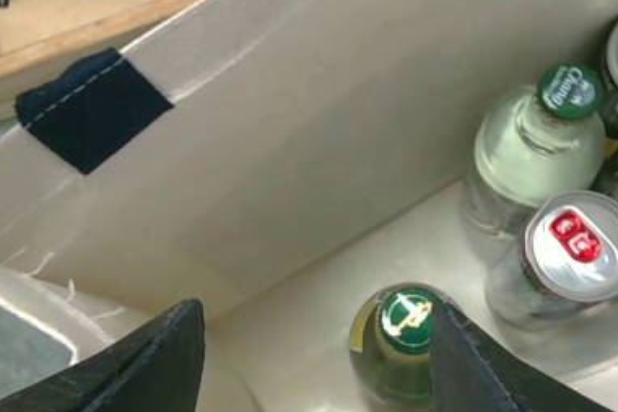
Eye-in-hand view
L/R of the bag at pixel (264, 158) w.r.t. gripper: left
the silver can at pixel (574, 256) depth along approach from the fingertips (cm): 10
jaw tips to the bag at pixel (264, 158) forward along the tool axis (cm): 12
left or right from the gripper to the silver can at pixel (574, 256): right
